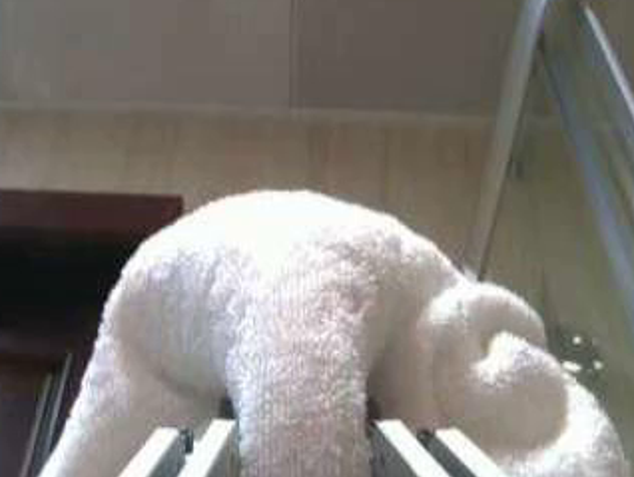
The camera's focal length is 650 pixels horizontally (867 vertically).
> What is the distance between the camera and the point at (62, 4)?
~132.1 cm.
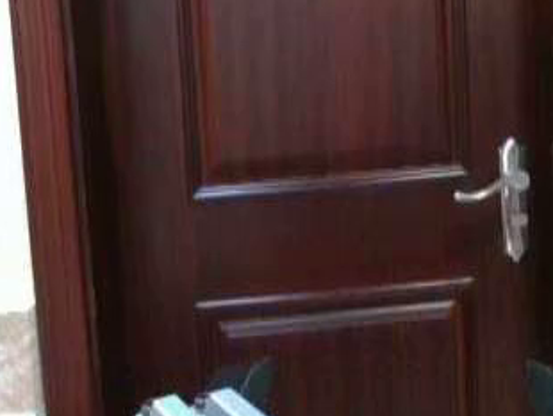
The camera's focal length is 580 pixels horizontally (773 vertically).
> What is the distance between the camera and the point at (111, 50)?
~93.2 cm.
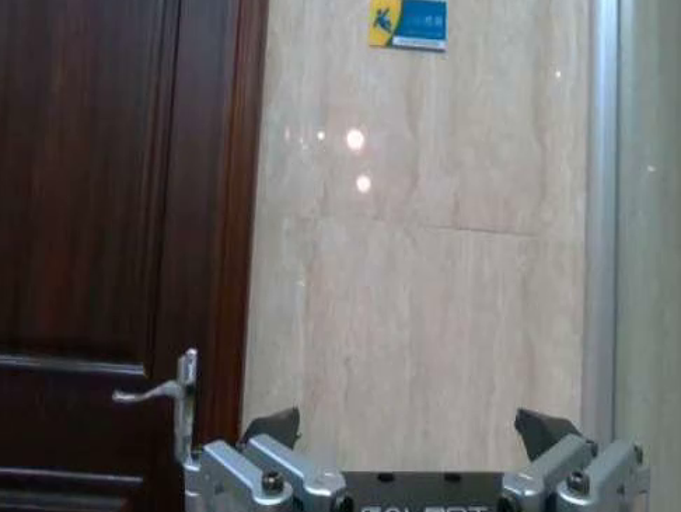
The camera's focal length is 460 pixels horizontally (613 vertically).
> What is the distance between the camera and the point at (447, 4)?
~71.1 cm.
